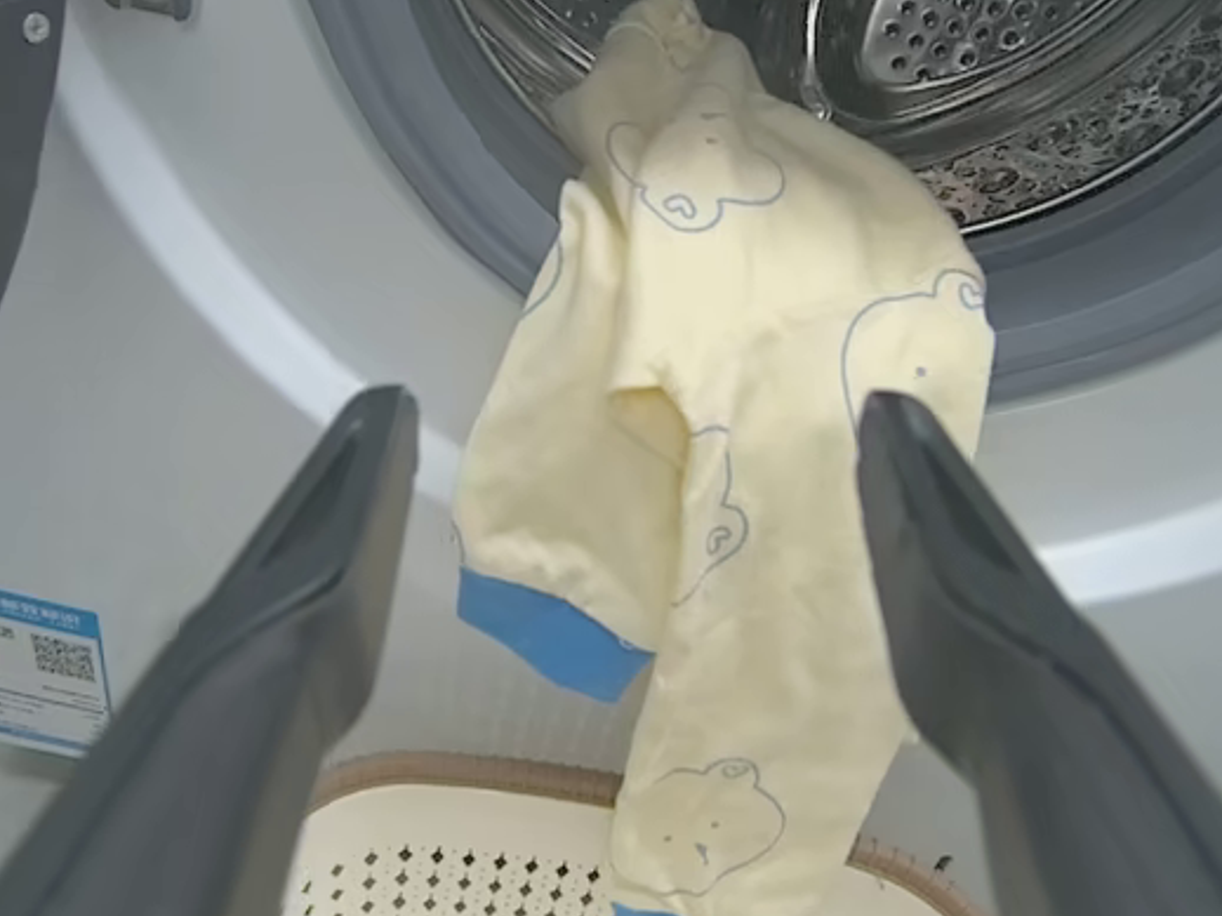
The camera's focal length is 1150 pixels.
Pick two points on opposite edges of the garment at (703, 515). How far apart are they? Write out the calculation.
Real size ≈ 29.6 cm
Edge pixels: (614, 899), (798, 111)
Size in pixels = √((798 − 614)² + (899 − 111)²) = 809 px
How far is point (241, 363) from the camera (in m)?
0.372
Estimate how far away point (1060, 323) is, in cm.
35.4
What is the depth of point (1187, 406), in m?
0.366
